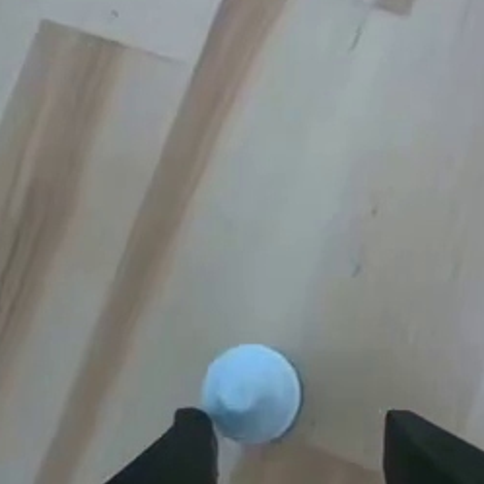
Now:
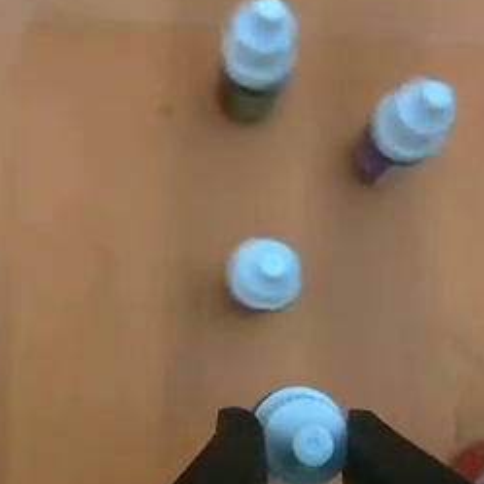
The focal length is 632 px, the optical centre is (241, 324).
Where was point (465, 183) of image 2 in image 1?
out of view
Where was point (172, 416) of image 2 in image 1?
out of view
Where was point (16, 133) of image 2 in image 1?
out of view
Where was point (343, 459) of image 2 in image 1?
on the gripper
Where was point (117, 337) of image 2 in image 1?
out of view
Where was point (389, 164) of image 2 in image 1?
out of view
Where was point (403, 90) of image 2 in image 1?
out of view
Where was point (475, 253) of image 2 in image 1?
out of view
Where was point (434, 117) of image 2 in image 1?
out of view
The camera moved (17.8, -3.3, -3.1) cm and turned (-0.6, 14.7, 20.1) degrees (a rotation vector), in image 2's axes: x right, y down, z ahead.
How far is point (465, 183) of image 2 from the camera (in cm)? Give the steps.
Match in image 1: out of view, so can't triangulate
Depth ≈ 19.8 cm
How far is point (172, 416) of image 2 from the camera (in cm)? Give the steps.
Match in image 1: out of view, so can't triangulate
Depth ≈ 18.8 cm
